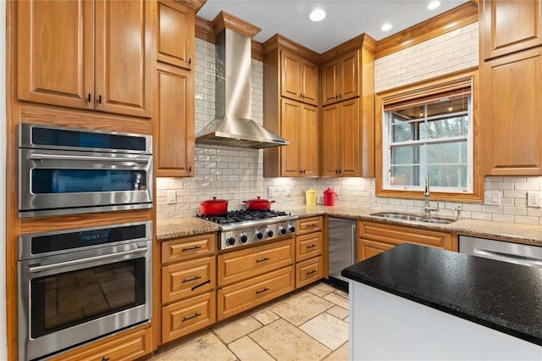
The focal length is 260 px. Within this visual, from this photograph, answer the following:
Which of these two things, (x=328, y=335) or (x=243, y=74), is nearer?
(x=328, y=335)

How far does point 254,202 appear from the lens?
124 inches

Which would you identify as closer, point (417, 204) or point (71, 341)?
point (71, 341)

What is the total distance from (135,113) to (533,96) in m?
3.06

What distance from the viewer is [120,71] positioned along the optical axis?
1766 mm

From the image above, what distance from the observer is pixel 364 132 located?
338cm

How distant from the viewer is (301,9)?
268 cm

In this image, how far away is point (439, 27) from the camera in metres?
2.88

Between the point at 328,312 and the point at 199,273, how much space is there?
1.35m

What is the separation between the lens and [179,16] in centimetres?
242

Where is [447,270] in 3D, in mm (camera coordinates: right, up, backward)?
(711, -363, -1057)

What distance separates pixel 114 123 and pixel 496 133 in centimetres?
303

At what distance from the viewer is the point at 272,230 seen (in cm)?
264

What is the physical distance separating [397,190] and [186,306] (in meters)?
2.72

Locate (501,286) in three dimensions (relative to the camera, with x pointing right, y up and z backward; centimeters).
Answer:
(80, -37, -91)

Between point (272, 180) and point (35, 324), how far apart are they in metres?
2.65

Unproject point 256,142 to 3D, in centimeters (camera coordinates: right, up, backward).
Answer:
(-17, 43, -298)

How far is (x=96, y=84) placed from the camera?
167 centimetres

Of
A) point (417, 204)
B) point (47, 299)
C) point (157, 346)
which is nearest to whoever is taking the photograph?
point (47, 299)

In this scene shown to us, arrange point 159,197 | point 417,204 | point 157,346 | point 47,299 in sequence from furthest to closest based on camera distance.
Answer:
point 417,204, point 159,197, point 157,346, point 47,299

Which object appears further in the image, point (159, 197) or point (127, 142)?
point (159, 197)

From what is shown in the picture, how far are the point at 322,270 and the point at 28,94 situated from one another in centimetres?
309

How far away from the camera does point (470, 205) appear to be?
2.75 meters
